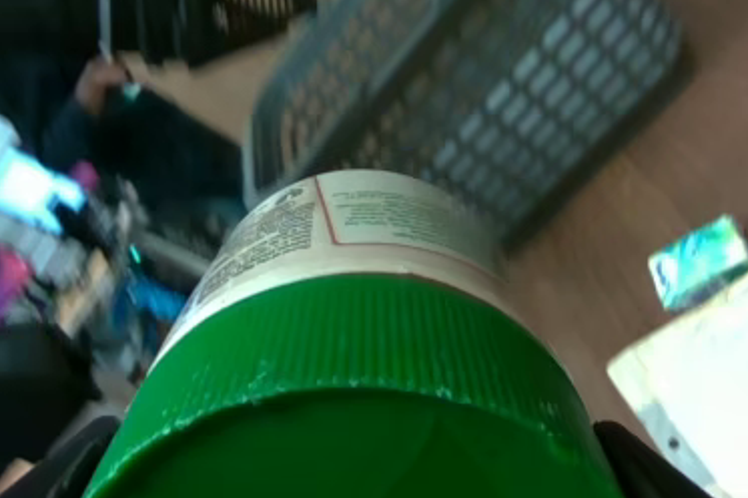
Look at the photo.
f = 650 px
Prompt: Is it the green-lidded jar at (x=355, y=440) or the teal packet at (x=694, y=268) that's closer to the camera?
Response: The green-lidded jar is closer.

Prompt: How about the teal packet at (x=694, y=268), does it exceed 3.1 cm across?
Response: Yes

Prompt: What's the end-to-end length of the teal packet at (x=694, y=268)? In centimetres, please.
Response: close to 7.2 cm

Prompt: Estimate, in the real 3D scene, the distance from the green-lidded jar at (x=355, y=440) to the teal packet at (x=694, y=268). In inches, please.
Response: Just about 20.1 in.

